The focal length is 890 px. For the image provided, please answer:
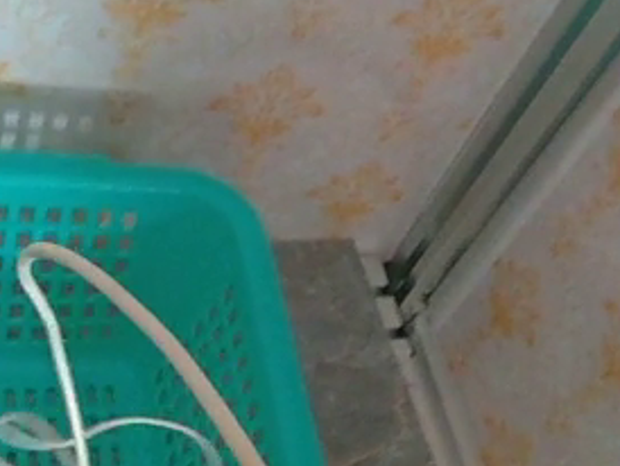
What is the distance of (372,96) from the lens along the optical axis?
44.6cm

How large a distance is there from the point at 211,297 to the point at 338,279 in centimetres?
15.8

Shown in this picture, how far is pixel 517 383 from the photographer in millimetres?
502

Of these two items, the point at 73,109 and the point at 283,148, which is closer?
the point at 73,109

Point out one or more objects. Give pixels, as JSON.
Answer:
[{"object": "white cable", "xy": [184, 360]}]

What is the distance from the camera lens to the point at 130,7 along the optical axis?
0.368 m

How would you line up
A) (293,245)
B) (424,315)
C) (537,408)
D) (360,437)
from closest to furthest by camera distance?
(360,437) → (537,408) → (293,245) → (424,315)

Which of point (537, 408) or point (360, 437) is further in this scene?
point (537, 408)

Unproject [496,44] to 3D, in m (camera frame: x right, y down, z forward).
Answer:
(0.092, -0.093, 0.436)

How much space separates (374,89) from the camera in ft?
1.453

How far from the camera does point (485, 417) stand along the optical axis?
52.8 centimetres

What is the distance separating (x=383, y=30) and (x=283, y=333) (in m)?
0.156

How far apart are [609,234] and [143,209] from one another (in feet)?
0.740

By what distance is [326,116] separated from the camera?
1.479ft

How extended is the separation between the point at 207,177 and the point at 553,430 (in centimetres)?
23.6

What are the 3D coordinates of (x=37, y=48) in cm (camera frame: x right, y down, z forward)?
(-11.6, -7.8, 37.2)

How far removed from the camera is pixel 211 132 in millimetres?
440

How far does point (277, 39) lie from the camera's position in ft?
1.315
